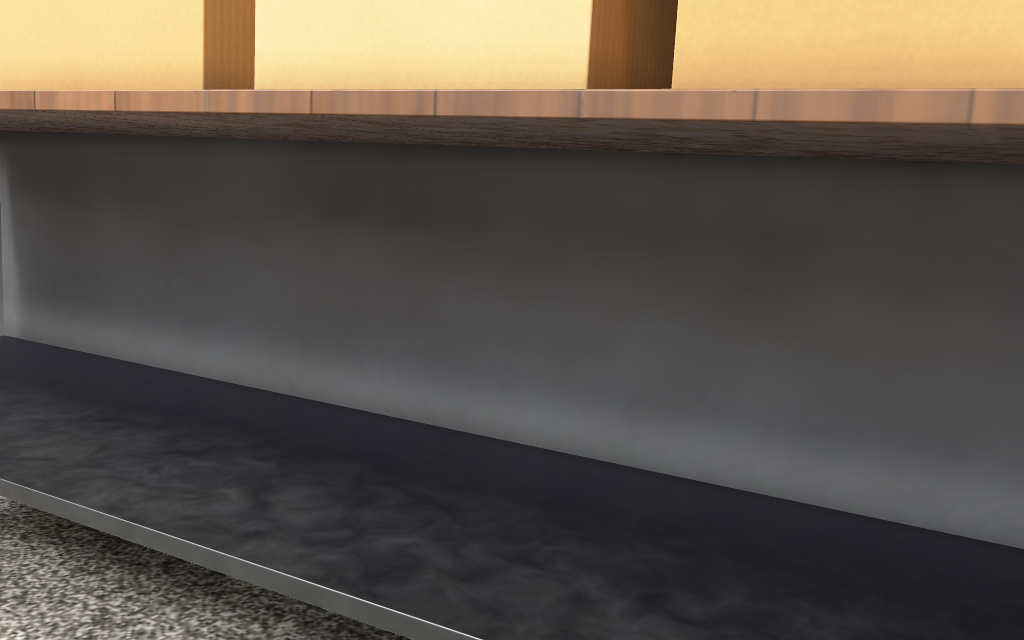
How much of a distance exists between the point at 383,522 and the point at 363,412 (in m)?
0.49

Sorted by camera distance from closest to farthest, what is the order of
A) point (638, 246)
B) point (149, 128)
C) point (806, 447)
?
point (806, 447), point (638, 246), point (149, 128)

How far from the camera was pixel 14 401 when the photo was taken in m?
1.46

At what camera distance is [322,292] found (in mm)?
1540

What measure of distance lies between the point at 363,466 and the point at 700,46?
747mm

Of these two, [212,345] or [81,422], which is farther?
[212,345]

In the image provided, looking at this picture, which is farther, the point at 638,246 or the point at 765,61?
the point at 638,246

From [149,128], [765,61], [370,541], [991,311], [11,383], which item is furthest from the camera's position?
[11,383]

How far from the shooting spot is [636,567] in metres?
0.95

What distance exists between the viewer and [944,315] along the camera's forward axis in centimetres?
107.8

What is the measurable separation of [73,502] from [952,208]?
104.2 centimetres

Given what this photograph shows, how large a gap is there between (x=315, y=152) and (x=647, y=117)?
0.95 meters

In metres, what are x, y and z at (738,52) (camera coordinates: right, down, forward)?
(0.164, -0.194, 0.680)

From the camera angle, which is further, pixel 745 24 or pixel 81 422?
pixel 81 422

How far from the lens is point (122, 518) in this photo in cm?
100.8

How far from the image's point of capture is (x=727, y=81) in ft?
2.25

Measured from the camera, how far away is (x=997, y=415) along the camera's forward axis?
3.481 feet

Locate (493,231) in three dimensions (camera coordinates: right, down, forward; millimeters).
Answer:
(-27, -129, 1366)

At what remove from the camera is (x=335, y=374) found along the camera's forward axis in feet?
5.07

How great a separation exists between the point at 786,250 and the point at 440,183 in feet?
1.71

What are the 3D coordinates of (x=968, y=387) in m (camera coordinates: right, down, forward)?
(0.522, 0.077, 1.073)

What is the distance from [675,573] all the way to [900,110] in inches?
20.91

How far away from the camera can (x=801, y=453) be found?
1176 mm
